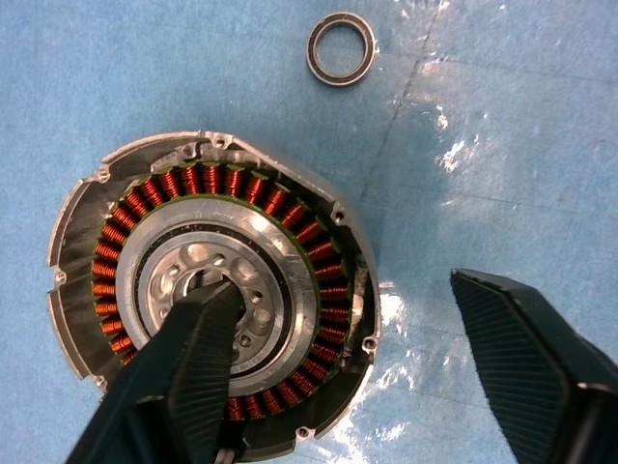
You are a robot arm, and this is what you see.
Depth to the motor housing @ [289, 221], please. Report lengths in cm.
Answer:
Approximately 9.8 cm.
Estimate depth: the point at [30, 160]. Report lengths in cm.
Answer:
Approximately 15.1 cm.
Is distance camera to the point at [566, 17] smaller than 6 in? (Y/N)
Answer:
Y.
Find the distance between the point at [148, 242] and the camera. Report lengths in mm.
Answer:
Approximately 101 mm.
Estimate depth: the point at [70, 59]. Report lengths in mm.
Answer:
Approximately 140 mm.
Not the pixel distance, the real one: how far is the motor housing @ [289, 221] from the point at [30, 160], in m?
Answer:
Approximately 0.121 m.
